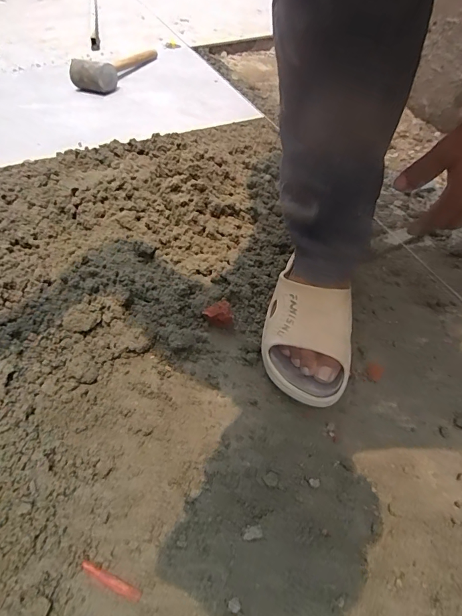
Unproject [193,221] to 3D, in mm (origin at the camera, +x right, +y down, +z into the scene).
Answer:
(-57, -130, 586)

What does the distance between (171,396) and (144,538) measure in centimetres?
15.2

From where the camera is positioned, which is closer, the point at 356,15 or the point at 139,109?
the point at 356,15

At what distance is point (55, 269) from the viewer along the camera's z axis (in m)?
0.574

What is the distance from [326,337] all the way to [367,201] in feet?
0.526

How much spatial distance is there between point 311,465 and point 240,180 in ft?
1.579

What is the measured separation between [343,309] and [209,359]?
181 millimetres

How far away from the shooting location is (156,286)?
56.0 cm

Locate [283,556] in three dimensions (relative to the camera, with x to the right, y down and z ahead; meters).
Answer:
(0.048, 0.226, 0.355)

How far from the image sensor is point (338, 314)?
0.460 meters

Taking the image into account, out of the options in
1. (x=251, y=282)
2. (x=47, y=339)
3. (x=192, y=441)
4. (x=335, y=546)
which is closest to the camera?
(x=335, y=546)

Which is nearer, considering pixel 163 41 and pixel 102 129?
pixel 102 129

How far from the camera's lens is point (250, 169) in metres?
0.702

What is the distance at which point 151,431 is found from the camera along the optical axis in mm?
444

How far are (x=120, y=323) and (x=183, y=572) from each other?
11.63 inches

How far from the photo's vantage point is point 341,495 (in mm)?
391

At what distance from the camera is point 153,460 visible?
1.394ft

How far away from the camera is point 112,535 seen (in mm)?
376

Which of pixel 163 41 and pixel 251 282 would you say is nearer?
pixel 251 282

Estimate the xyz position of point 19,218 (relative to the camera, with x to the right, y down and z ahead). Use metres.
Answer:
(-0.348, -0.147, 0.639)

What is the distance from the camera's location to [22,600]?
12.92 inches

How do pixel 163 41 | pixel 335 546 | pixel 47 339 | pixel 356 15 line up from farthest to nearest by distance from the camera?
pixel 163 41 > pixel 47 339 > pixel 335 546 > pixel 356 15

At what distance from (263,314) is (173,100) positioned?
0.727 meters
